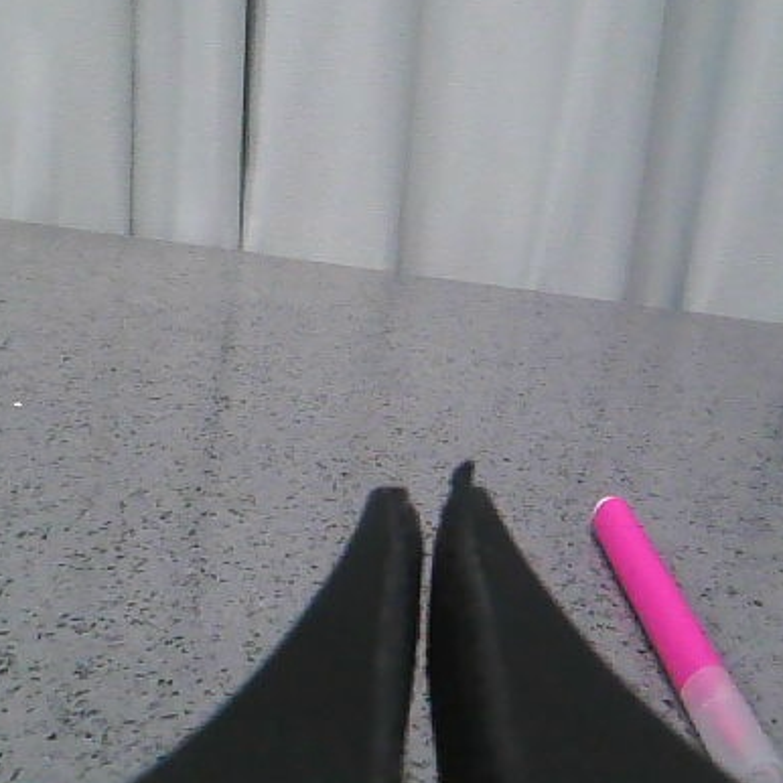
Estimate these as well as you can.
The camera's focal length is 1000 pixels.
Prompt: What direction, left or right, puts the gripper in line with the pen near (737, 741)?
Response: right

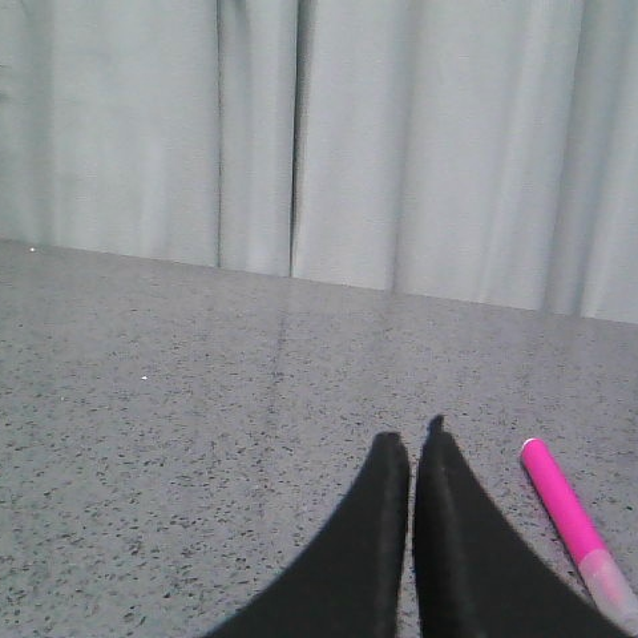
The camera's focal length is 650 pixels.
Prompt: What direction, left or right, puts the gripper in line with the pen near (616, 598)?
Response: right

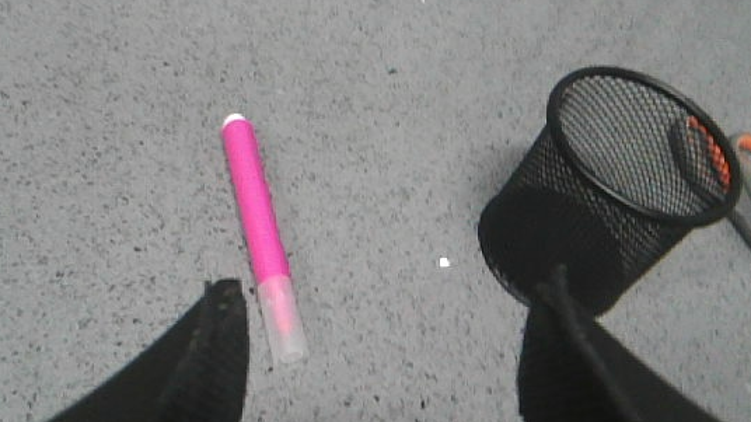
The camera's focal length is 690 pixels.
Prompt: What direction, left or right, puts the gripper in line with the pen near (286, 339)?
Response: left

